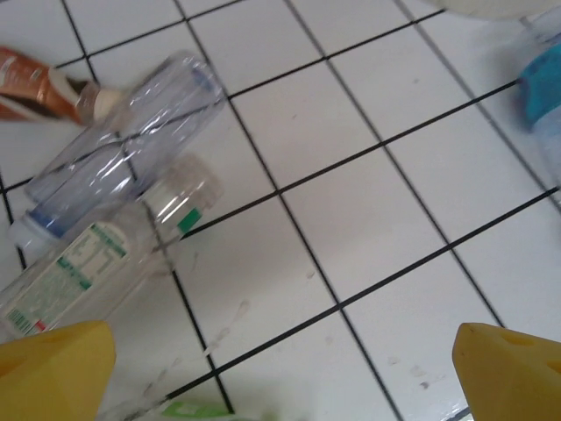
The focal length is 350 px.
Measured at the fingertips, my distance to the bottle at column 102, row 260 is 15 centimeters.
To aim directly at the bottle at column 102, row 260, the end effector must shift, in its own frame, down.
